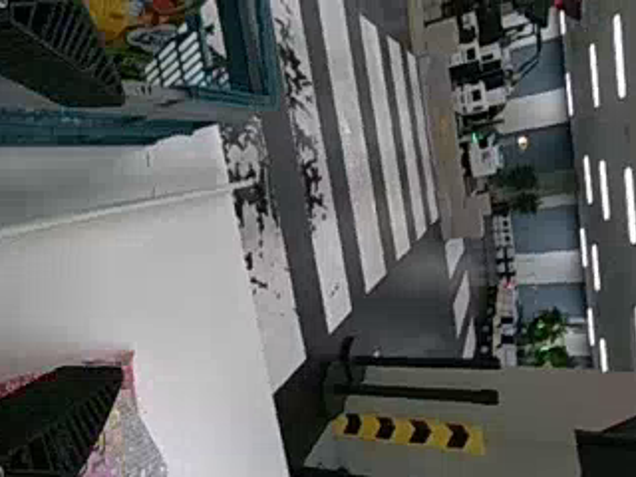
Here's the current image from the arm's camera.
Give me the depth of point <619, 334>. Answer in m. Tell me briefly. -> From the lens, point <619, 334> is about 9.19 meters away.
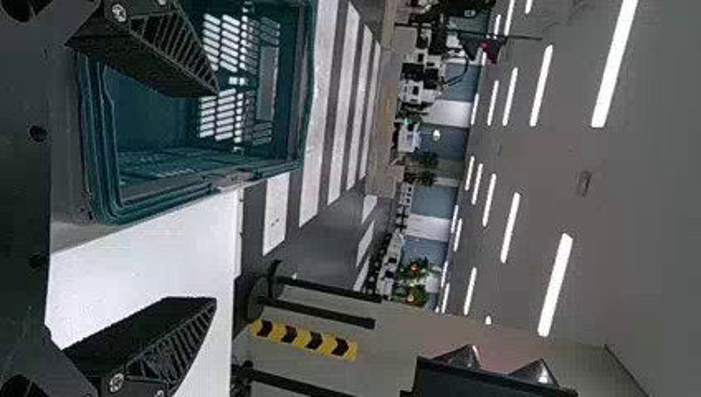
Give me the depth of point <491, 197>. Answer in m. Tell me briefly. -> From the lens, point <491, 197> is about 8.19 meters away.
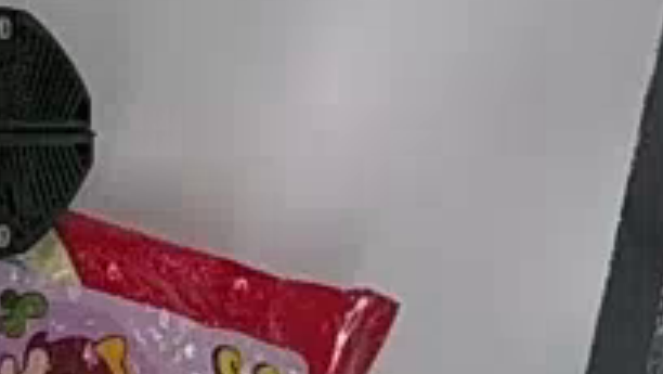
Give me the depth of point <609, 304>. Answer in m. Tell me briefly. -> From the lens, point <609, 304> is about 2.00 meters away.
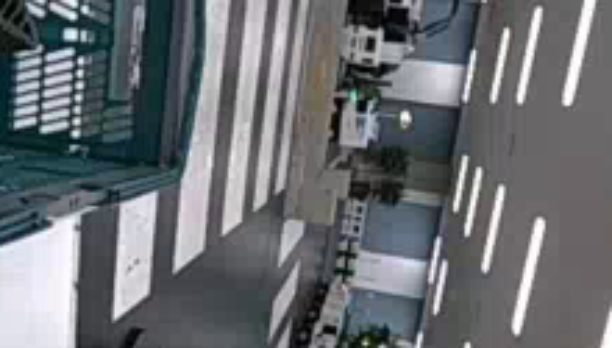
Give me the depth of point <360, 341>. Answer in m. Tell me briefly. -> From the lens, point <360, 341> is about 10.96 meters away.
